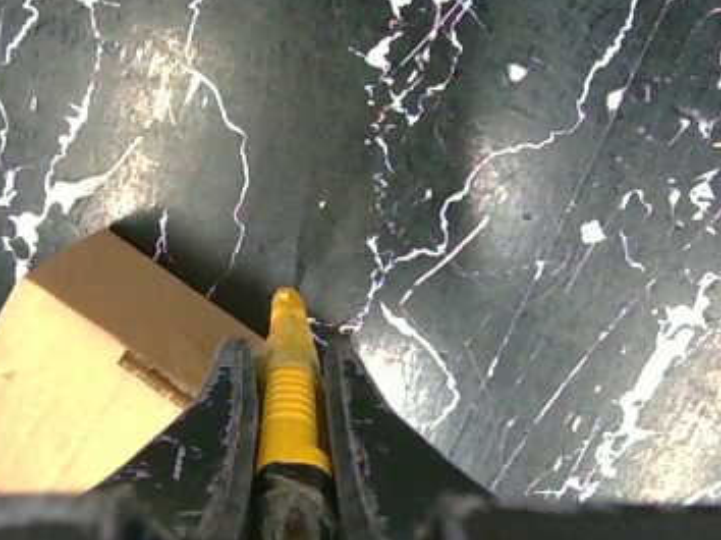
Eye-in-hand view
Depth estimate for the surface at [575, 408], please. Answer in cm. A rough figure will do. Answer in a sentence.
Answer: The camera is separated from the surface at [575, 408] by 24 cm.
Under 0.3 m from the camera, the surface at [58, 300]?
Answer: Yes
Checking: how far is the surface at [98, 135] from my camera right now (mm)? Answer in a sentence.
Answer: The camera sees the surface at [98, 135] at a depth of 226 mm.
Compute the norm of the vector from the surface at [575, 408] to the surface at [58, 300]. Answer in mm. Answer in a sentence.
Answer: As the crow flies, the surface at [575, 408] to the surface at [58, 300] is 148 mm.
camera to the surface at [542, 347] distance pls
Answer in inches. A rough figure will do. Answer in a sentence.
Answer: The distance from the camera to the surface at [542, 347] is 9 in.
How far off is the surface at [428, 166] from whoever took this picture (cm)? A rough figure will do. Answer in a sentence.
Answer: The surface at [428, 166] sits 22 cm from the camera.
